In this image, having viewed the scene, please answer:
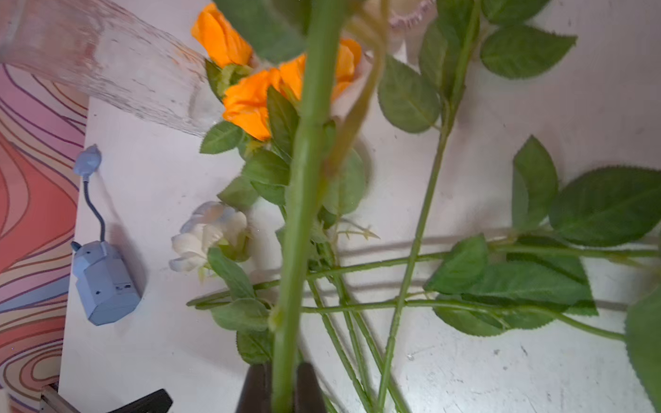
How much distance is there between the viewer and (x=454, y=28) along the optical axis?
0.236 m

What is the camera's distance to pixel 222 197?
1.056 feet

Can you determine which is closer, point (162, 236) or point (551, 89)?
point (551, 89)

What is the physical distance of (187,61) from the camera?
29.8 cm

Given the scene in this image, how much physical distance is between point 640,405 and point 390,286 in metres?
0.143

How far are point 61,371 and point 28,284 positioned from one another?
0.479 ft

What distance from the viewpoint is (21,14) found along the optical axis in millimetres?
179

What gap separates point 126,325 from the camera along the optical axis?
40.0 centimetres

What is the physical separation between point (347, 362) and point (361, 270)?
70mm

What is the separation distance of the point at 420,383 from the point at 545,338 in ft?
0.281

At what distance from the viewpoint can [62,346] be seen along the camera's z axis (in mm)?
513

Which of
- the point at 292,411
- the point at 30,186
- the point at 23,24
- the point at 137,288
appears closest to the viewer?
the point at 292,411

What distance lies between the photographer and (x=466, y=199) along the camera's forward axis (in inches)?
9.70

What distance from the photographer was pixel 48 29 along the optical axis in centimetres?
19.6

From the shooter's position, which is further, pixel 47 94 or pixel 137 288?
pixel 47 94

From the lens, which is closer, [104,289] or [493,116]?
[493,116]

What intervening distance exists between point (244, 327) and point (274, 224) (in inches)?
3.72

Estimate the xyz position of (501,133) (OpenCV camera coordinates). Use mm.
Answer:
(117, -48, 242)

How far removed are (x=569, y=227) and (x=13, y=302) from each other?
2.338 feet

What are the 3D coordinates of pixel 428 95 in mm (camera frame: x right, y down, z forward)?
(65, -71, 227)

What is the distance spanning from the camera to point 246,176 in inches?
10.12

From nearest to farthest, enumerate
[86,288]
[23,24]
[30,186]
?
1. [23,24]
2. [86,288]
3. [30,186]

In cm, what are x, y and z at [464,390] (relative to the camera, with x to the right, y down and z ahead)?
(9.0, 11.8, 23.6)
